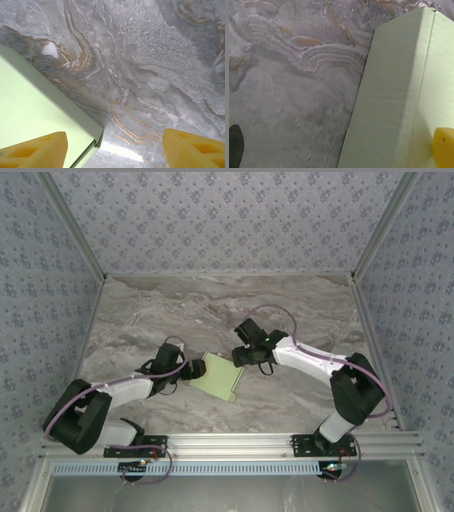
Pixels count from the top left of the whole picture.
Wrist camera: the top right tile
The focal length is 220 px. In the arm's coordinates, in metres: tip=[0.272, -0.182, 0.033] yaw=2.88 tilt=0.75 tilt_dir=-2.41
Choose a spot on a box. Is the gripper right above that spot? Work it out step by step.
Box: at (440, 92)
Spot straight below the gripper: (315, 132)
Error right in the image ≈ 0.042 m
Error up in the image ≈ 0.020 m
Image right, in the arm's axes = (cos(yaw), sin(yaw)) = (cos(2.88), sin(2.88)) = (-0.966, 0.259)
Image up, in the arm's axes = (-sin(yaw), cos(yaw)) = (-0.259, -0.966)
Move = error right × image right + error up × image up = 0.042 × (-0.966, 0.259) + 0.020 × (-0.259, -0.966) = (-0.046, -0.008) m
New position = tip + move = (0.272, -0.182) + (-0.046, -0.008) = (0.226, -0.190) m
Distance to move = √((-0.046)² + (-0.008)²) = 0.047 m
Lined up (within 0.02 m)? 0.047 ≥ 0.02, so no
